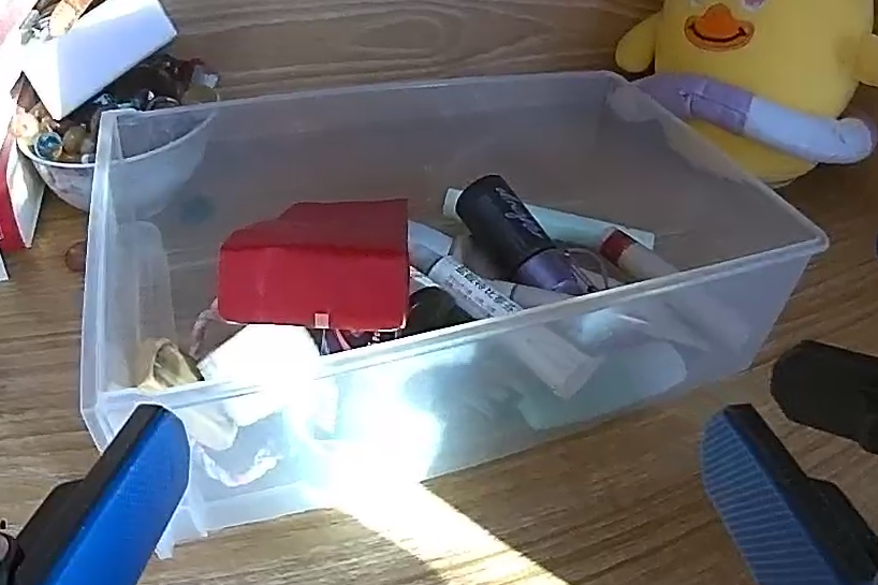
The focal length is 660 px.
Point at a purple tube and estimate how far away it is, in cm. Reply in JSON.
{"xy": [516, 222], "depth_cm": 27.4}
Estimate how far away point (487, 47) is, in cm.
42.8
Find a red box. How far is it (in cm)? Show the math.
Position in the image: (319, 263)
Endpoints: (217, 272), (409, 265)
Size in the image = √((409 − 217)² + (272 − 265)²) = 192 px
True size ≈ 5.6 cm
Distance = focal length × true size / size in the image = 660 × 5.6 / 192 = 19.2 cm
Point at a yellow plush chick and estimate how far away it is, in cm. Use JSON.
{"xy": [769, 48], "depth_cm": 33.2}
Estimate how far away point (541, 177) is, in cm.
36.1
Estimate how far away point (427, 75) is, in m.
0.422
